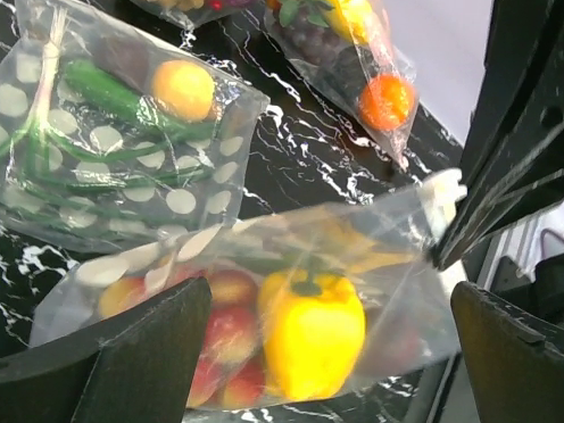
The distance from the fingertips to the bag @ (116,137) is 37.3 cm.
